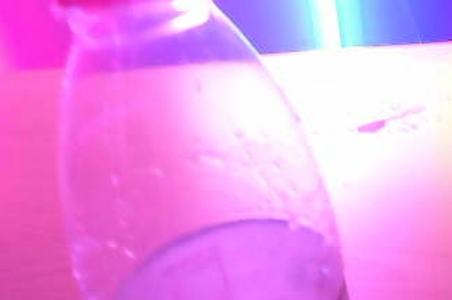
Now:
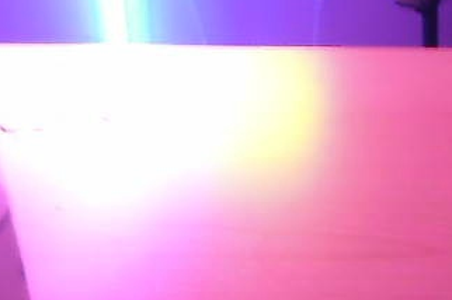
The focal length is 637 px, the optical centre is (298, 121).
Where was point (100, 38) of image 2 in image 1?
[317, 45]
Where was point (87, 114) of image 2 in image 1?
[335, 124]
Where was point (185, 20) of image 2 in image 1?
[398, 16]
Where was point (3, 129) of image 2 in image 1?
hidden
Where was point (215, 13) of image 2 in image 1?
[428, 6]
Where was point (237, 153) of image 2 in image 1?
out of view
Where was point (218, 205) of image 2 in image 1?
out of view
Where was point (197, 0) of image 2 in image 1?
out of view
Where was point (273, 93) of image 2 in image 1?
out of view
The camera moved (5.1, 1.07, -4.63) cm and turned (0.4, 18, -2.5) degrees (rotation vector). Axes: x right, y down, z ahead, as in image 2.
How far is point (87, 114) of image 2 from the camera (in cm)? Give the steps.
Match in image 1: (335, 124)
Lens distortion: small
Without the rotation = (335, 124) rotated by (-0.4, -18, 2.5) degrees = (131, 126)
Parallax in x = 131 - 87 = 44 px
Pixels from centre = 131 - 298 = -167 px
Depth = (focal length · move right - pixels from centre · move ahead) / parallax = (637 · 5.1 - (-167) · (-4.63)) / 44 = (3248.7 - 773.21) / 44 = 2475.49 / 44 = 56.3 cm
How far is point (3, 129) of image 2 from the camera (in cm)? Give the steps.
Match in image 1: hidden, so can't triangulate
Estimated depth ≈ 54.4 cm
